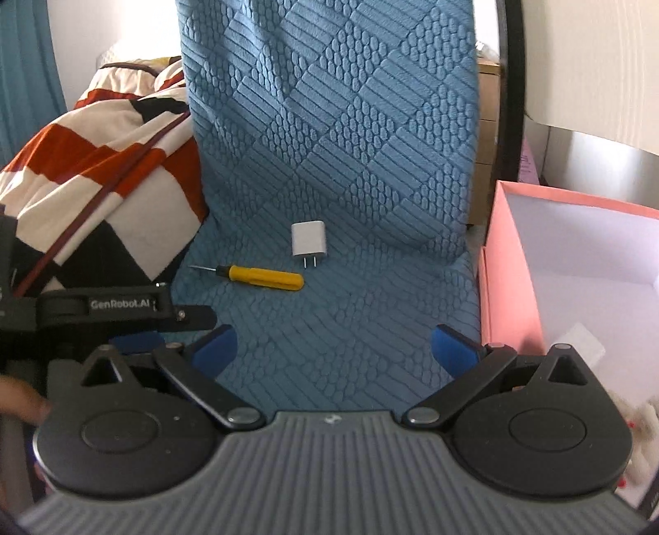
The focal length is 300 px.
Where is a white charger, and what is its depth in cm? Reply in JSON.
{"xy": [307, 235], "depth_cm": 38.4}
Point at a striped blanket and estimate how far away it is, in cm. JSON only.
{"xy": [94, 151], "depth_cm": 33.1}
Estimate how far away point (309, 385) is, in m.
0.253
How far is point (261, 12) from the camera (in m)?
0.253
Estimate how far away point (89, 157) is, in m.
0.323
